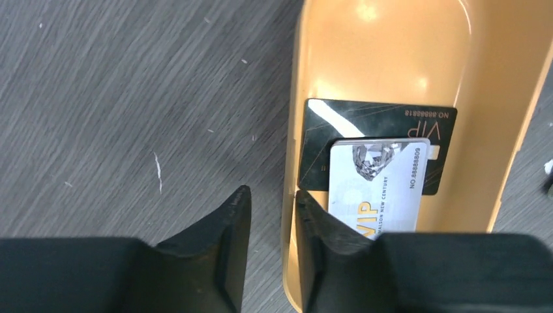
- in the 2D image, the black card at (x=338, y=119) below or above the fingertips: Above
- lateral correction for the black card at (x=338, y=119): Right
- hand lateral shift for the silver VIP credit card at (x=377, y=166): Right by 5.9 cm
